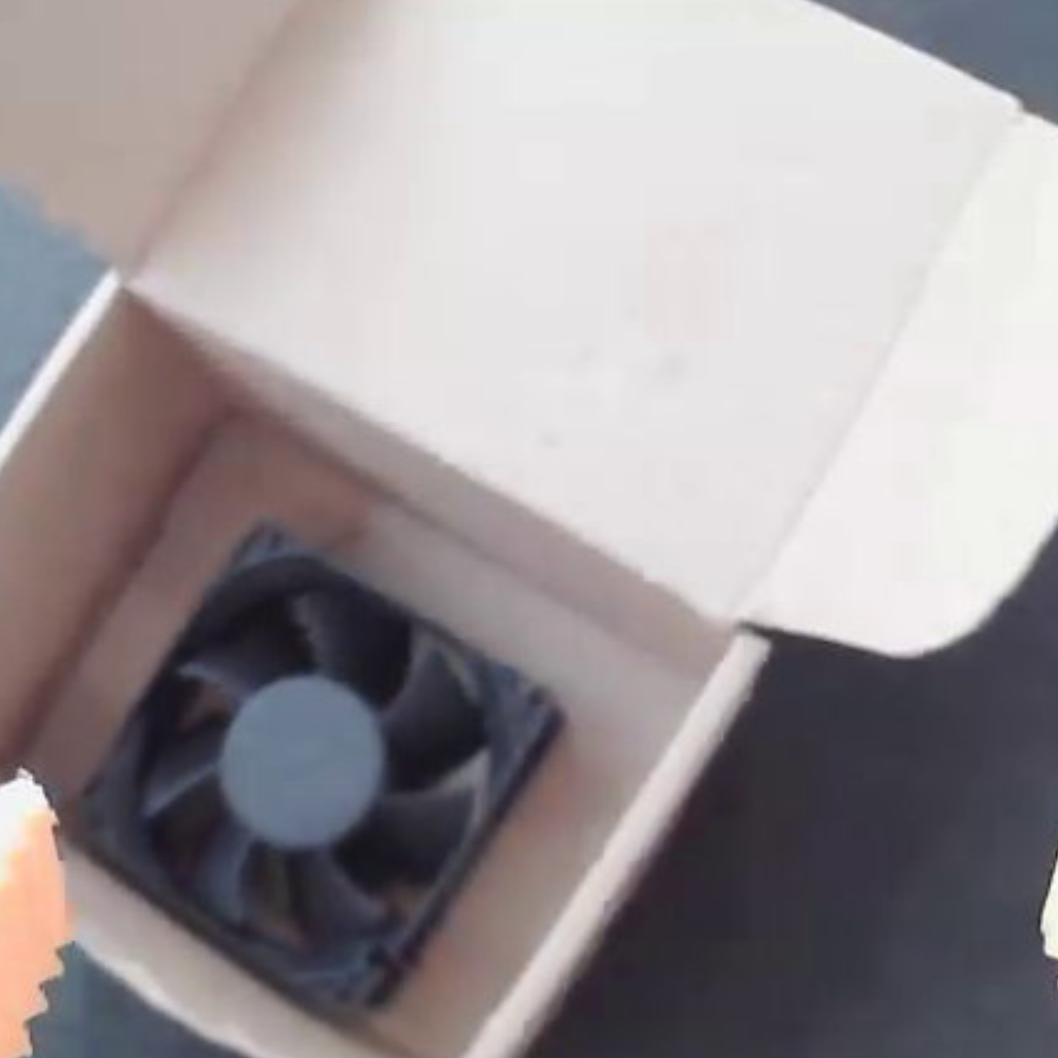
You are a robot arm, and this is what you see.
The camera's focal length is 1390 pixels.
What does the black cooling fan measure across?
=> The estimated width of the black cooling fan is 94 millimeters.
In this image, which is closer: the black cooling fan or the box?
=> Of the black cooling fan and the box, the one in front from the camera's view is the box.
